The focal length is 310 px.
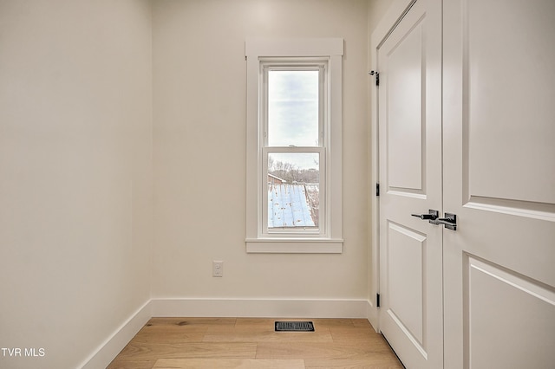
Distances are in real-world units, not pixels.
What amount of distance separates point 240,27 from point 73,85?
1.41 metres

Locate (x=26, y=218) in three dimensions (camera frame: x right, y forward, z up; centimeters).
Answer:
(-103, 128, -14)

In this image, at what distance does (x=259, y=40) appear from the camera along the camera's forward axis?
97.6 inches

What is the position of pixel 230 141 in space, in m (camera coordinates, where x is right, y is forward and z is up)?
(-0.38, 2.50, 0.35)

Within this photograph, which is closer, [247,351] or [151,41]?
[247,351]

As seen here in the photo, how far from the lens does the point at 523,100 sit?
0.95 meters

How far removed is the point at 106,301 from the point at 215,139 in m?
1.34

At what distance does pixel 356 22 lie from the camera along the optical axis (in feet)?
8.14

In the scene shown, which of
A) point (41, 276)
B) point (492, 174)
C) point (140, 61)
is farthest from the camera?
point (140, 61)

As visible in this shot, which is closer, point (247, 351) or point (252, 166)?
point (247, 351)

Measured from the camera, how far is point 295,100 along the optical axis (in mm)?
2586

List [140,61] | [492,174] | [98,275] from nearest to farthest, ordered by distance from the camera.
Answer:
[492,174] < [98,275] < [140,61]

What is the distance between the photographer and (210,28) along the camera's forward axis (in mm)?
2490

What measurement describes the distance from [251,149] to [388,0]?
4.59 ft

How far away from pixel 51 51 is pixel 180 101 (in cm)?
112

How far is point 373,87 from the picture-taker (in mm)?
2309

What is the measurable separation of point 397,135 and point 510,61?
3.03 feet

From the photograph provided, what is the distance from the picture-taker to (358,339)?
2.15m

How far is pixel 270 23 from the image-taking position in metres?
2.49

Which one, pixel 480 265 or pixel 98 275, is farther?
pixel 98 275

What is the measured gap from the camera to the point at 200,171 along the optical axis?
8.21ft

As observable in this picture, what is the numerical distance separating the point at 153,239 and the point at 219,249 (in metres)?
0.54

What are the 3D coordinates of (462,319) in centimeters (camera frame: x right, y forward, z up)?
(73, 123, -53)
